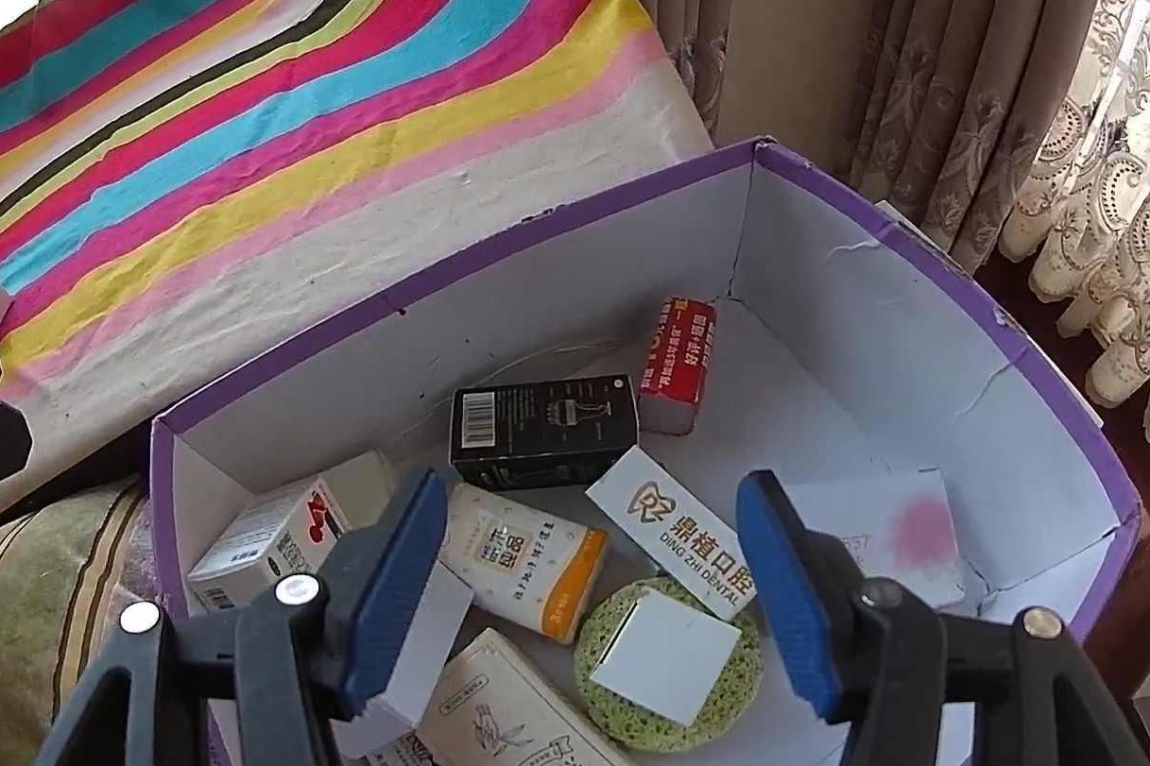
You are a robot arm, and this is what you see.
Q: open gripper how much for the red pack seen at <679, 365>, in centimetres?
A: 2.9 centimetres.
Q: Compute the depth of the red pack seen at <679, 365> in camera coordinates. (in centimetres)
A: 26.6 centimetres.
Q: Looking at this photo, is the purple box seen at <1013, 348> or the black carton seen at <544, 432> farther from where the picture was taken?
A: The black carton.
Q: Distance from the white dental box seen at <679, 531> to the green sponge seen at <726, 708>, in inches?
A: 3.2 inches.
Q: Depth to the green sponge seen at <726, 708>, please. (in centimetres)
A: 19.4 centimetres.
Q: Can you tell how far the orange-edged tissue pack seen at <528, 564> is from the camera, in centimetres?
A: 22.5 centimetres.
